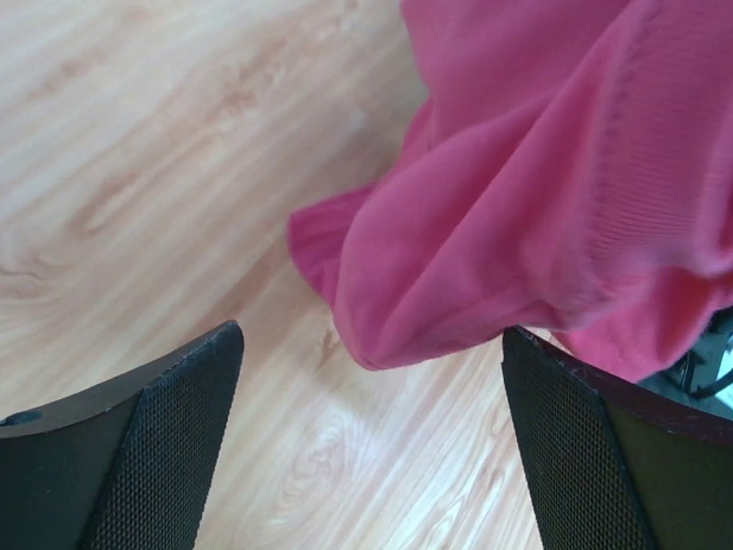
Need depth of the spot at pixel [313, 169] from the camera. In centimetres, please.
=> 33.3cm
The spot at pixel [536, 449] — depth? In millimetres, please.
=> 116mm
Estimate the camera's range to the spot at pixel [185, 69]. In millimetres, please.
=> 323mm
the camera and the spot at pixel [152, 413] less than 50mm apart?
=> no
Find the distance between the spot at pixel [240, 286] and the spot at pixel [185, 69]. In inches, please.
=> 6.3in
